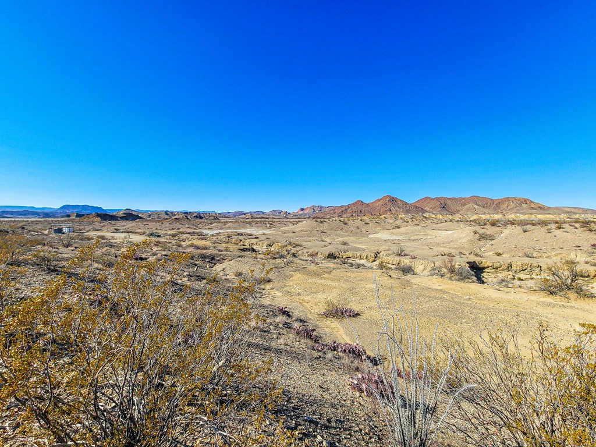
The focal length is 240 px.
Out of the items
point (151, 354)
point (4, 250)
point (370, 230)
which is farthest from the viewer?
point (370, 230)

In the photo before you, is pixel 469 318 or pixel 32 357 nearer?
pixel 32 357

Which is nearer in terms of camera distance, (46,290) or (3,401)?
(3,401)

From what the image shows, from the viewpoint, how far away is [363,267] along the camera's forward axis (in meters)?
18.2

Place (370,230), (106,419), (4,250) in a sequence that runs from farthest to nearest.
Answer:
1. (370,230)
2. (4,250)
3. (106,419)

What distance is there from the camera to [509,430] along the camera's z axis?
2785 millimetres

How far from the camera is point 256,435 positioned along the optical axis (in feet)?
9.07

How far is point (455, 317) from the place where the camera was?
333 inches

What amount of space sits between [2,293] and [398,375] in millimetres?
6605

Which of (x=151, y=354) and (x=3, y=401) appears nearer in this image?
(x=3, y=401)

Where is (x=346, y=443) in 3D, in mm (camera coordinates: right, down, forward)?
(636, 2916, 3180)

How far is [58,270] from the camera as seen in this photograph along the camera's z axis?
9156mm

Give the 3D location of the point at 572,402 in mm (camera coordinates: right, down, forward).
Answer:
(2733, 1782, 2393)

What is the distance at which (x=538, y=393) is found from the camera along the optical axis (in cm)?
263

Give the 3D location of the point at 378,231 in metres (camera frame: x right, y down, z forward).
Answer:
(16.01, 1.68, 47.72)

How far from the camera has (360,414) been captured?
384 cm

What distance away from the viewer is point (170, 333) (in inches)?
162

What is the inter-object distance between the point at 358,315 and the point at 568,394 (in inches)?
277

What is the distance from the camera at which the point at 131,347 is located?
2.16m

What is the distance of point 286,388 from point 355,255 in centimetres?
1901

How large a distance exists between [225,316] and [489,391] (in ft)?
12.0

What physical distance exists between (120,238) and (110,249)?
17.5 m

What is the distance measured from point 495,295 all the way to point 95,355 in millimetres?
13863
